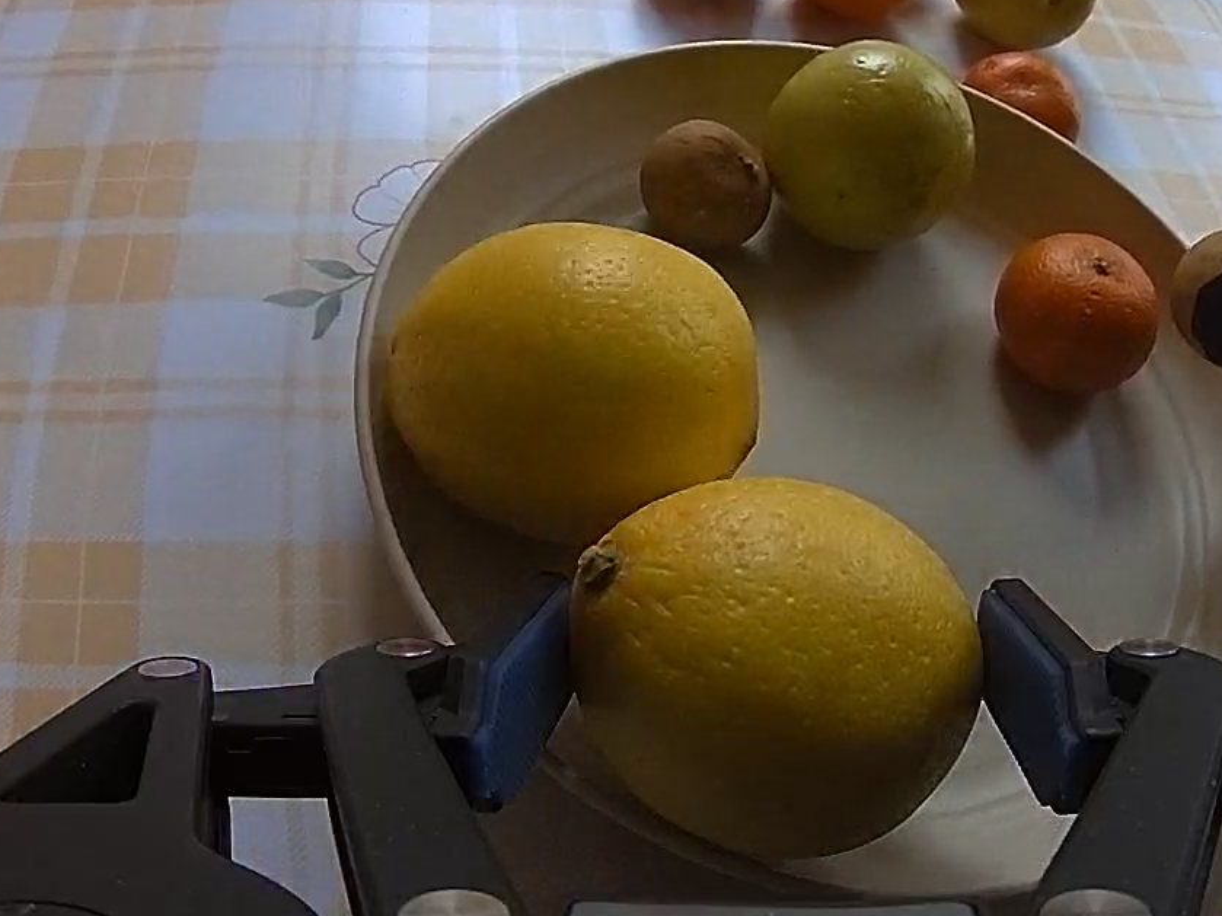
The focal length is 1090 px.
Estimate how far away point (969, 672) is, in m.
0.128
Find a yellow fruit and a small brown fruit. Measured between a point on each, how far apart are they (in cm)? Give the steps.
Yellow fruit: at (870, 133), depth ≈ 22.9 cm
Small brown fruit: at (701, 172), depth ≈ 22.6 cm
Offset in the image plane ≈ 3.7 cm
Depth offset = 22.9 − 22.6 = 0.3 cm
Straight-line distance = √(offset in the image plane² + depth offset²) = √(3.7² + 0.3²) = 3.7 cm
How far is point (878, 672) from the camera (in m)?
0.121
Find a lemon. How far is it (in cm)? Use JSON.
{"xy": [774, 653], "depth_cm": 11.9}
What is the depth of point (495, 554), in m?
0.177
